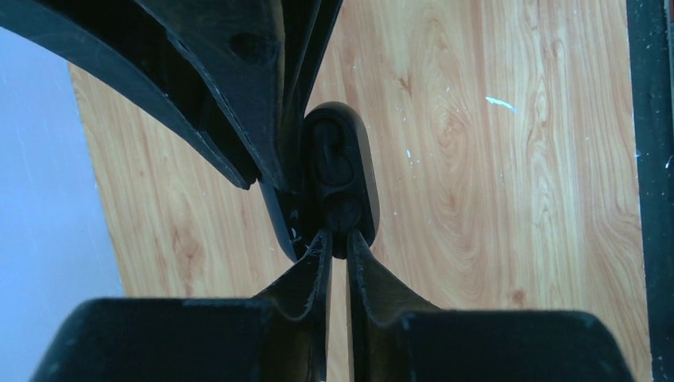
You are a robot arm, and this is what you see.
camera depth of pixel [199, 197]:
19.1 inches
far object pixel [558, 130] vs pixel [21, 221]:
pixel [21, 221]
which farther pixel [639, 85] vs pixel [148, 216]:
pixel [148, 216]
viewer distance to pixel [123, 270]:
21.9 inches
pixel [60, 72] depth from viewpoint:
20.3 inches
